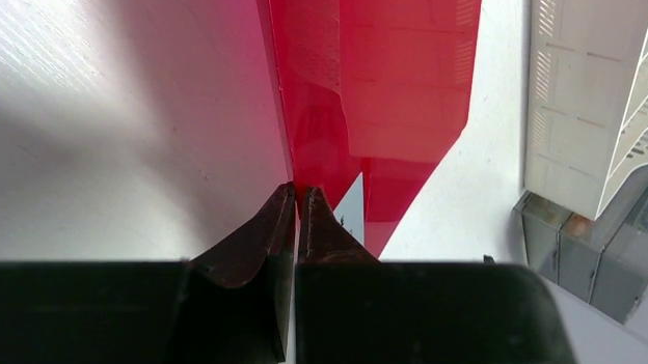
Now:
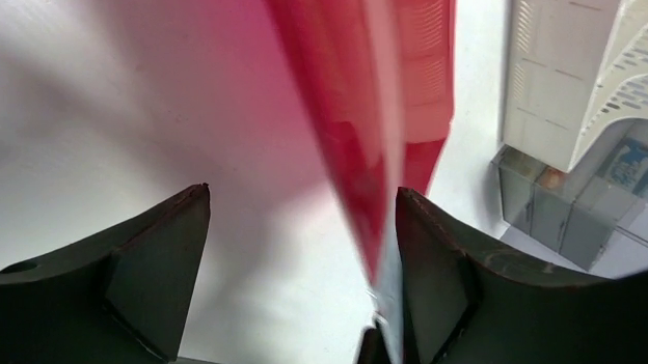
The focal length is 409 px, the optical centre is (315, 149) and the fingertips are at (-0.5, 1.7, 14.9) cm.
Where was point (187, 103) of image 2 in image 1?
[218, 160]
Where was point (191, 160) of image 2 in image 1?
[221, 215]
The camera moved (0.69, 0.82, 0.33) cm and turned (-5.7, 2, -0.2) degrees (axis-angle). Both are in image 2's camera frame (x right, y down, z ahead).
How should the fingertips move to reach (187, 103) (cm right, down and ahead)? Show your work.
Match in image 1: (218, 160)
Lens distortion: small
With the camera's turn undone = (218, 160) rotated by (5.7, -2, 0.2) degrees = (203, 119)
Shift in x = 203 − 187 = 16 px
Pixels from centre = 203 − 315 = -112 px
Depth = (focal length × move right − pixels from centre × move ahead) ÷ shift = (409 × 0.69 − (-112) × 0.33) ÷ 16 = (282.21 − (-36.96)) ÷ 16 = 319.17 ÷ 16 = 19.9 cm
Right of the camera = (x − centre x) × depth ÷ focal length = (187 − 315) × 19.9 ÷ 409 = -6.2 cm
Down from the camera = (y − centre y) × depth ÷ focal length = (103 − 149) × 19.9 ÷ 409 = -2.2 cm
From the fingertips = (right, down, depth) − fingertips = (-6.2, -2.2, 19.9) − (-0.5, 1.7, 14.9) = (-5.7, -3.9, 5.0) cm
If I closed now, would that point be between the fingertips? no
